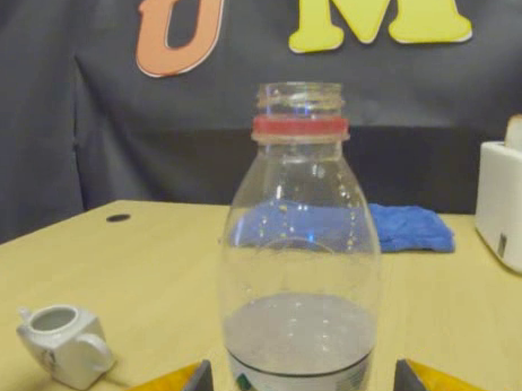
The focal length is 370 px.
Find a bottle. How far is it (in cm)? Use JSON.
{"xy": [297, 246], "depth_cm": 11.3}
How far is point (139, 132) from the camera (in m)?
0.913
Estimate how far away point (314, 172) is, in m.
0.116
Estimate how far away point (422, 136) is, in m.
0.601
